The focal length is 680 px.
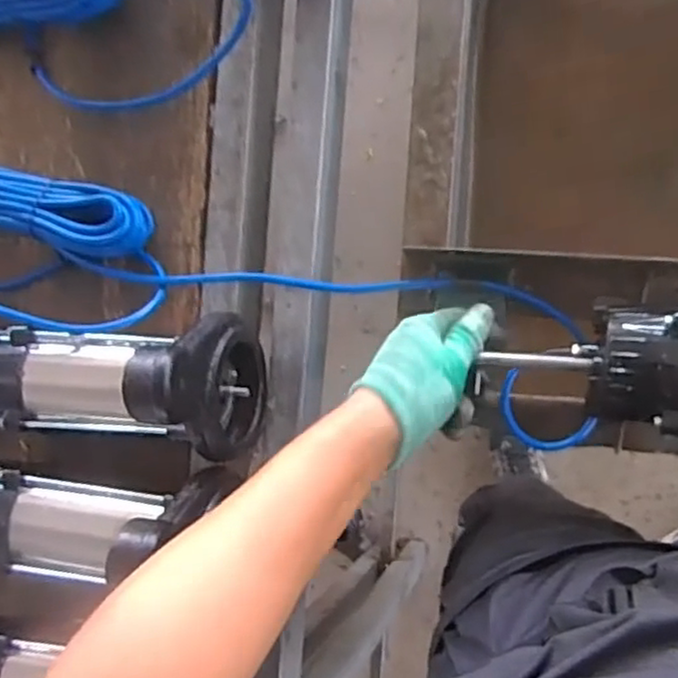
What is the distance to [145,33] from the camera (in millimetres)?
673

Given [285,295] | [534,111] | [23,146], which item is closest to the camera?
[285,295]

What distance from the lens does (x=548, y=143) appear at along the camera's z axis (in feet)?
2.610

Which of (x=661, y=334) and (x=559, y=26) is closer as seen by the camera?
(x=661, y=334)

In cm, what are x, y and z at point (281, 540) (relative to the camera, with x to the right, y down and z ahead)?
(-3.1, 11.8, 39.8)

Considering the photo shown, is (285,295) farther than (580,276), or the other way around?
(285,295)

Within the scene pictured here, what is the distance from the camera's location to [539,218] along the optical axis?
821 millimetres

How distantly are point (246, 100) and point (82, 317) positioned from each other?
254 mm

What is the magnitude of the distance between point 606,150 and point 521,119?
0.107m

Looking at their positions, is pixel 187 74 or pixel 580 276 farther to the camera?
pixel 187 74

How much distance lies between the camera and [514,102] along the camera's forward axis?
31.47 inches

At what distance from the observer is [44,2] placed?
2.149 ft

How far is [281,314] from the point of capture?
2.074 ft

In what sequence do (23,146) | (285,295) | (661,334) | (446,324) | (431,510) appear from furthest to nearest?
(431,510), (23,146), (285,295), (446,324), (661,334)

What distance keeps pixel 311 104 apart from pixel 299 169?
0.190 feet

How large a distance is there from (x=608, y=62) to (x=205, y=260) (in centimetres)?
48.5

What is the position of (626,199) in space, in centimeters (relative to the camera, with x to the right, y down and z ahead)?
(33.8, -16.2, 76.5)

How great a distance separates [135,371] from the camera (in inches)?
19.24

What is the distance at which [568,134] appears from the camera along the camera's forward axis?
783 mm

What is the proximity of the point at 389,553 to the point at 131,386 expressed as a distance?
33.53 inches

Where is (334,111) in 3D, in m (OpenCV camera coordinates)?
(0.002, -0.208, 0.644)

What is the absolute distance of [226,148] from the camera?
2.145 ft

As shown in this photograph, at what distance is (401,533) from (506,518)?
29.36 inches
